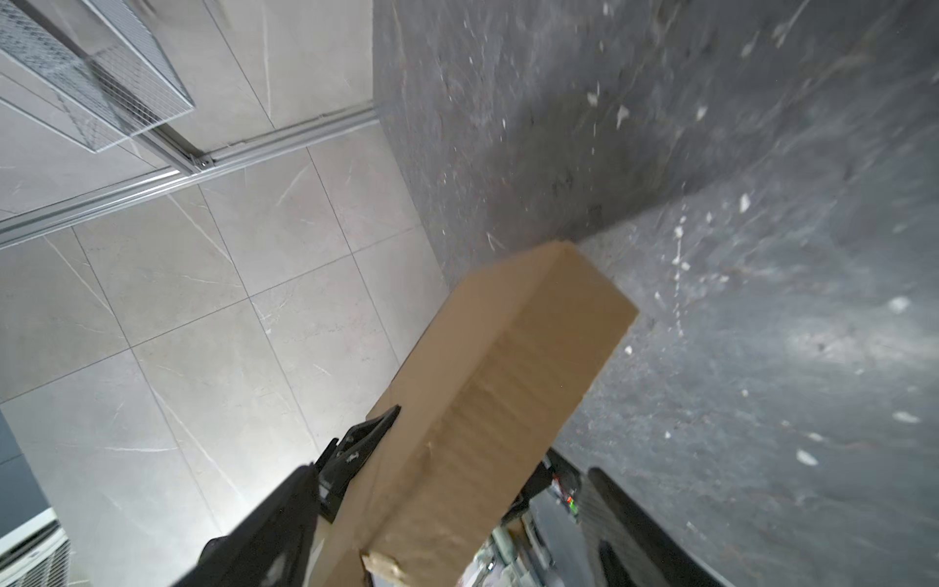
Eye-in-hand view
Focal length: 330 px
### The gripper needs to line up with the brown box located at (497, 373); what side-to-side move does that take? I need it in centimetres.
2.3cm to the right

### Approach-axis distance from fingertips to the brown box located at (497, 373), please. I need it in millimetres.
54mm

